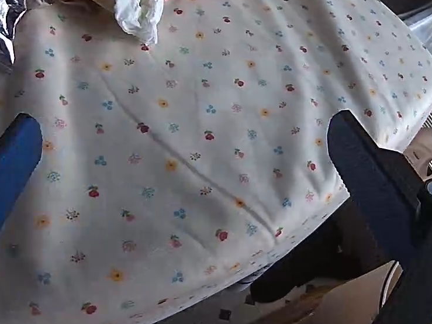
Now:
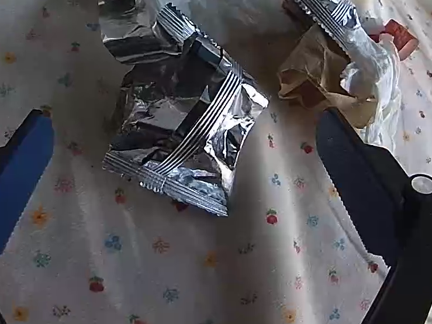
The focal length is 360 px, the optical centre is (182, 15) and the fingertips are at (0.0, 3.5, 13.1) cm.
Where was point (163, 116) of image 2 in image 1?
out of view
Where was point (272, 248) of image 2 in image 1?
[37, 95]
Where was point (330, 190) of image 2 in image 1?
[103, 66]
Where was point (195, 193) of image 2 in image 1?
out of view
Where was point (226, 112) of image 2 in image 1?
out of view
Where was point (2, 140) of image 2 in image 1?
out of view
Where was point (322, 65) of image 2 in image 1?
out of view
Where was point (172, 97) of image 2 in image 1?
out of view
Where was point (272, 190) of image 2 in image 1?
[44, 58]
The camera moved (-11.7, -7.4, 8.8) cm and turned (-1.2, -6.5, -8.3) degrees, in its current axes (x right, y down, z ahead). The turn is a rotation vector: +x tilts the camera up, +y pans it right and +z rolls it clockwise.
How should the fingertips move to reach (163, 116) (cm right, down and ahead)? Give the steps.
Same point in image 1: out of view, so can't triangulate
Depth ≈ 14.5 cm
Right of the camera = (x − centre x) × depth ÷ focal length = (163 − 182) × 14.5 ÷ 360 = -0.8 cm
Down from the camera = (y − centre y) × depth ÷ focal length = (116 − 15) × 14.5 ÷ 360 = 4.1 cm
From the fingertips = (right, down, depth) − fingertips = (-0.8, 4.1, 14.5) − (0.0, 3.5, 13.1) = (-0.8, 0.6, 1.4) cm
If I closed now, would that point be between the fingertips? maybe
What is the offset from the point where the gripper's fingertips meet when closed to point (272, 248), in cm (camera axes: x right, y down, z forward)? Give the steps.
Same point in image 1: (37, 95)
Lens distortion: too large to triangulate
Depth ≈ 13.9 cm
Right of the camera ≈ 4.2 cm
Down from the camera ≈ 11.0 cm
From the fingertips = (right, down, depth) − fingertips = (4.2, 11.0, 13.9) − (0.0, 3.5, 13.1) = (4.2, 7.5, 0.8) cm
If I closed now, would that point be between the fingertips? no
